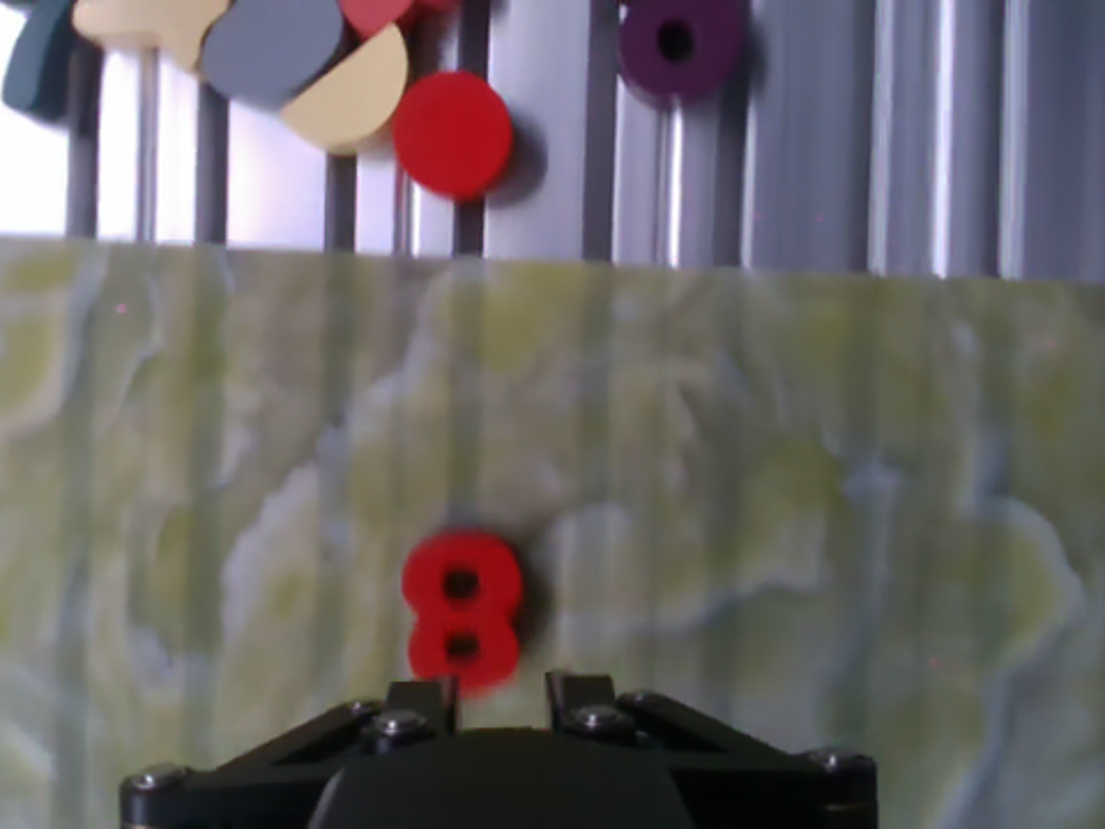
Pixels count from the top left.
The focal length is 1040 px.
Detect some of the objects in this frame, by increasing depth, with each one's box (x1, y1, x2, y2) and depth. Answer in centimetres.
1. red round disc: [394, 71, 513, 200]; 29.1 cm
2. beige semicircle piece: [279, 25, 410, 154]; 29.3 cm
3. dark teal piece: [2, 0, 78, 122]; 29.7 cm
4. red number eight: [403, 530, 523, 693]; 29.8 cm

